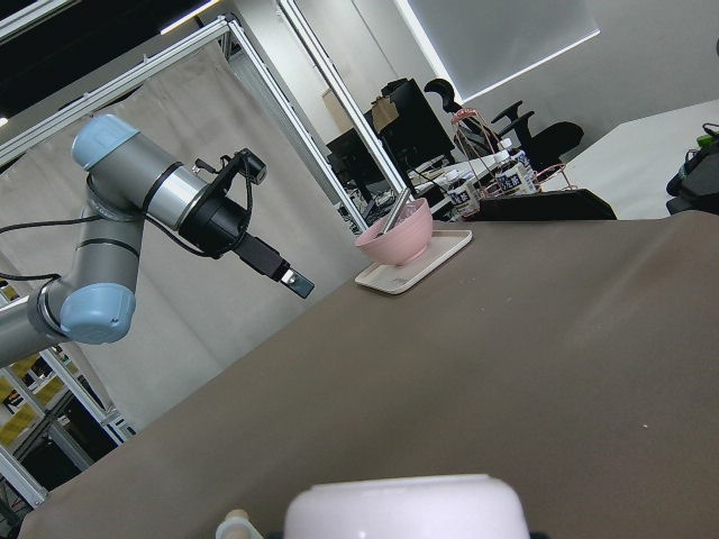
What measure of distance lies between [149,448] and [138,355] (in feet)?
2.559

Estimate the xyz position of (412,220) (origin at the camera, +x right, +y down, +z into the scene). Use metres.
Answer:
(0.115, -0.105, 1.150)

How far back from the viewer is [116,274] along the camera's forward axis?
57.0 cm

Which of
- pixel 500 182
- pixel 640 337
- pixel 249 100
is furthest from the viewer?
pixel 249 100

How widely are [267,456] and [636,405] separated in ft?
1.664

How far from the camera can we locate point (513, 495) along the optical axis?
110mm

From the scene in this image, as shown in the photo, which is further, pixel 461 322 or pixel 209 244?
pixel 461 322

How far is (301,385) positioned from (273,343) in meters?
0.379

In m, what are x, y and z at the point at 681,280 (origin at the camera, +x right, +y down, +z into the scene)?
(0.336, 0.013, 0.543)

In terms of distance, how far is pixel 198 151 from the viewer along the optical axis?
72.33 inches

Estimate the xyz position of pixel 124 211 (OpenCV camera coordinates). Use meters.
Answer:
(-0.274, -0.065, 0.601)

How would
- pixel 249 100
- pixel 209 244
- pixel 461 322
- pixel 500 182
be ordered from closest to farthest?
pixel 209 244 < pixel 461 322 < pixel 500 182 < pixel 249 100

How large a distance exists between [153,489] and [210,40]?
59.47 inches

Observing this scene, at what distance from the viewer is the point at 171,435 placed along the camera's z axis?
3.643 feet

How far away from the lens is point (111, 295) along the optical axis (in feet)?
1.816

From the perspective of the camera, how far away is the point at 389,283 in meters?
1.122

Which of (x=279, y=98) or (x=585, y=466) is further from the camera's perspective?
(x=279, y=98)

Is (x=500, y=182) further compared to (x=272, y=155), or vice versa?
(x=272, y=155)

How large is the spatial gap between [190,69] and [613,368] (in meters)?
1.756

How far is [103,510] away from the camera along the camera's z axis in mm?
949

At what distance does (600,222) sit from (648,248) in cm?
15.4

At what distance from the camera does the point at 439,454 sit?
52.6 cm

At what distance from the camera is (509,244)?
3.041 feet
